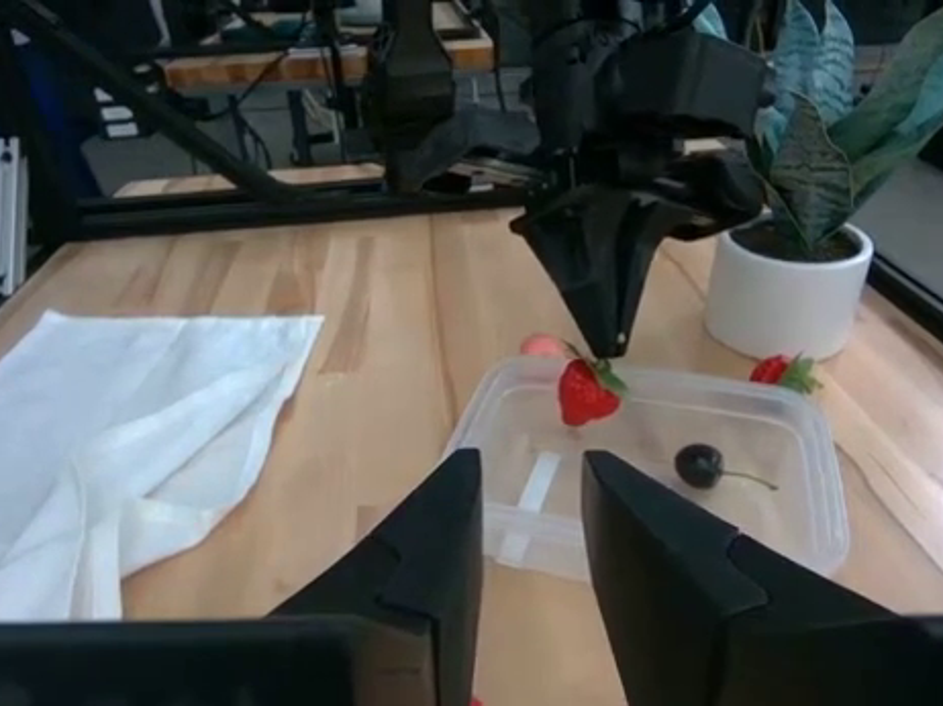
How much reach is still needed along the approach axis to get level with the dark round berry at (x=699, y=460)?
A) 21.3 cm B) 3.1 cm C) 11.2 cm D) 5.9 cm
A

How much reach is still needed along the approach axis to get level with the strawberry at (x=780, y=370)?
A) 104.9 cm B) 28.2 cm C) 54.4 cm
B

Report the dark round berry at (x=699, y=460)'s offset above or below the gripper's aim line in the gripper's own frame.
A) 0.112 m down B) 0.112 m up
A

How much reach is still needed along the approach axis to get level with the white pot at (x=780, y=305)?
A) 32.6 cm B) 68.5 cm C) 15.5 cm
A

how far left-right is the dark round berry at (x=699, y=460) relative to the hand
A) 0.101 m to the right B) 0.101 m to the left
A

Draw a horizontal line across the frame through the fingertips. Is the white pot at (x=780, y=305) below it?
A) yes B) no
B

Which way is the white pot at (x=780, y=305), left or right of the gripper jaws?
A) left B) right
B

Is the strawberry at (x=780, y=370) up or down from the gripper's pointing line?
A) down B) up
A

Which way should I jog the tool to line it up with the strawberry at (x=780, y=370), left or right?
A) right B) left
A

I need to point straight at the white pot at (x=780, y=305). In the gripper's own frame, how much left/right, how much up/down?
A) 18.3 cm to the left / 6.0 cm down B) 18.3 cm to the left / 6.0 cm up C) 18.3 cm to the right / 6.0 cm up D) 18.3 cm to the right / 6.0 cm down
D

